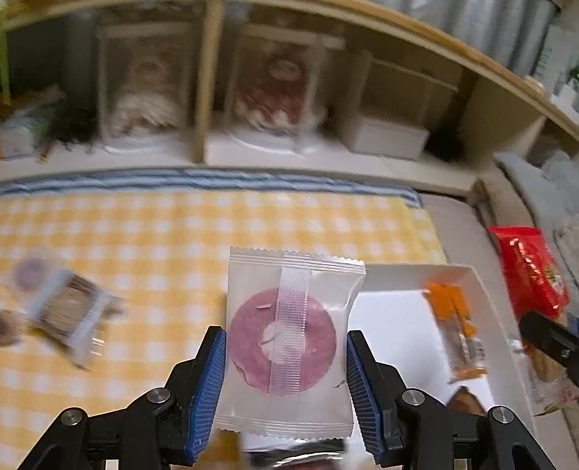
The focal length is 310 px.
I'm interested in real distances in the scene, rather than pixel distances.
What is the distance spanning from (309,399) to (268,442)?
17.2cm

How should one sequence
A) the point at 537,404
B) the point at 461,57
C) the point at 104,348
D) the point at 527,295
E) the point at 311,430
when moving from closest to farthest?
the point at 311,430
the point at 527,295
the point at 104,348
the point at 537,404
the point at 461,57

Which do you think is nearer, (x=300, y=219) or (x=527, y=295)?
(x=527, y=295)

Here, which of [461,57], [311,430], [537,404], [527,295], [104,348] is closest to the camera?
[311,430]

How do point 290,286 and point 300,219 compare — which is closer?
point 290,286

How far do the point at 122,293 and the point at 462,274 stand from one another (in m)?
0.406

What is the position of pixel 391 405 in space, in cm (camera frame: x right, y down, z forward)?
(2.6, 4.2, 6.9)

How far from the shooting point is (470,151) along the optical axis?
73.0 cm

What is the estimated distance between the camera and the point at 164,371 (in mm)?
252

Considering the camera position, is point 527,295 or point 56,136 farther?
point 56,136

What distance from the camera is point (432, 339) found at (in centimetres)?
33.9

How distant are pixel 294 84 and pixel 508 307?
505 millimetres

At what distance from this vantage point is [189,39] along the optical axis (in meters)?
0.396

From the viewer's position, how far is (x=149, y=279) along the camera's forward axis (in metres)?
0.309

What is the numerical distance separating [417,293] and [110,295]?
0.345 metres

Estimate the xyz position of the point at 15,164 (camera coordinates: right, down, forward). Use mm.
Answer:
(-453, -128, 379)

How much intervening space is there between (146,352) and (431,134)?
802mm

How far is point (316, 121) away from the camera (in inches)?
20.90

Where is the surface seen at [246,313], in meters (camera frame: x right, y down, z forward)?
(-0.014, 0.026, 0.104)

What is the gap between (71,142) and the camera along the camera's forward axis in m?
0.441

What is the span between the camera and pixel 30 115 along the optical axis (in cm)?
39.2

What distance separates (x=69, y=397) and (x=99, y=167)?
1.076 feet

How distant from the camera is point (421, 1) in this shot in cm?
55.0
